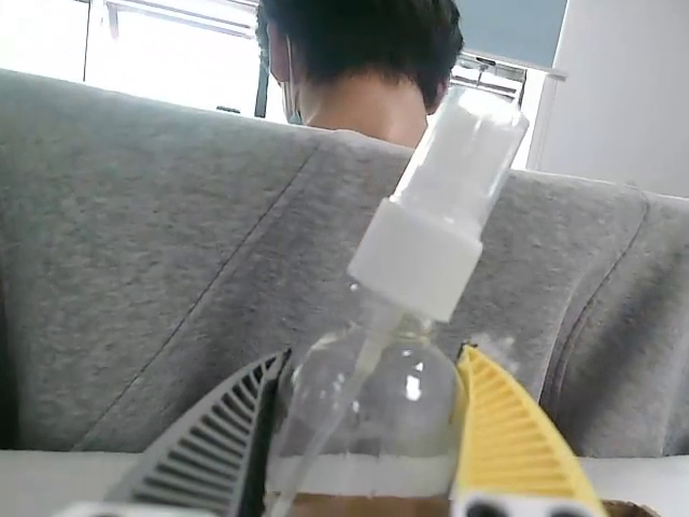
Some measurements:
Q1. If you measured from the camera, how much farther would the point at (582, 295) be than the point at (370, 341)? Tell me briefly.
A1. The gap is 193 mm.

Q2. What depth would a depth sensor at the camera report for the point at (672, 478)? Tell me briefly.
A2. Maybe 304 mm.

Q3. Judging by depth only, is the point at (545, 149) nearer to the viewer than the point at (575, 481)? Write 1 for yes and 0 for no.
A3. 0

